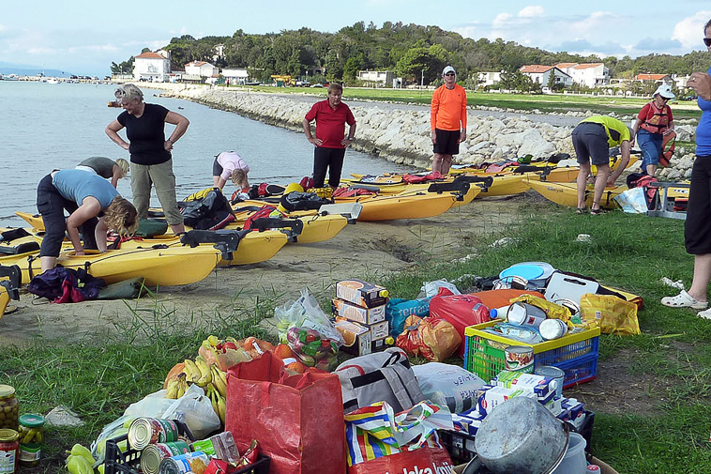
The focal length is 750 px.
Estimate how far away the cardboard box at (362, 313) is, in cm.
464.8
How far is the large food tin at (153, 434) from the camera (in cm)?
304.7
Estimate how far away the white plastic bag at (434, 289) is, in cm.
532.4
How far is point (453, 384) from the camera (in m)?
3.81
